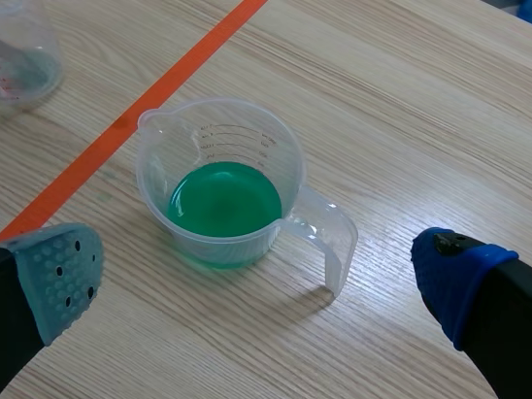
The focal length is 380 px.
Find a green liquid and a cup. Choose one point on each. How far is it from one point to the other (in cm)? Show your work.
Green liquid: pixel (224, 199), depth ≈ 27.2 cm
Cup: pixel (196, 135), depth ≈ 24.0 cm
Difference across the image ≈ 4.0 cm
Depth difference = 27.2 - 24.0 = 3.2 cm
Straight-line distance = √(difference across the image² + depth difference²) = √(4.0² + 3.2²) = 5.1 cm
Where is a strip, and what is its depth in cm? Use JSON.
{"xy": [51, 198], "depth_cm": 28.2}
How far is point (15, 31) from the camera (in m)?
0.316
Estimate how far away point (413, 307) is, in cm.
28.1
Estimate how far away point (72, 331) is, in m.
0.248
